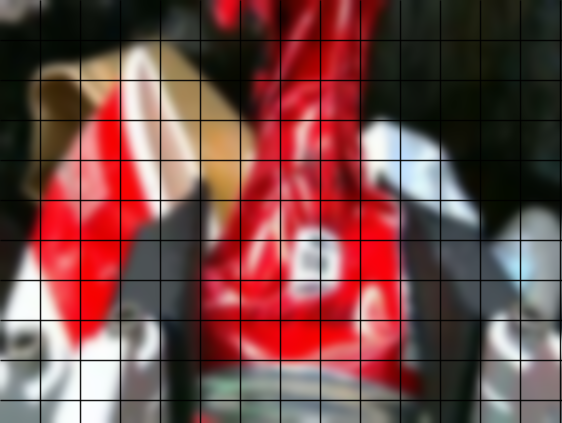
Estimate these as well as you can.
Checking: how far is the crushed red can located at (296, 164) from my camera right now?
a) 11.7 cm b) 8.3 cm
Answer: a
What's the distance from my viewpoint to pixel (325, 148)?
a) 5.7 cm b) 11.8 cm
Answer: b
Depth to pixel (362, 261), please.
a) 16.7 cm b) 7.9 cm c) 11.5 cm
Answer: c
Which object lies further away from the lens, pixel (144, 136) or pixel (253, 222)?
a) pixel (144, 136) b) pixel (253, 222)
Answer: a
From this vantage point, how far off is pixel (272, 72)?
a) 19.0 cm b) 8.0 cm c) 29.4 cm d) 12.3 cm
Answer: d
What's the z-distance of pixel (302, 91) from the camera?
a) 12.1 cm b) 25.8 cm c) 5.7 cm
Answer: a
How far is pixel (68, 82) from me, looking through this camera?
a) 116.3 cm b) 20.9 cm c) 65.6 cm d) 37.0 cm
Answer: b
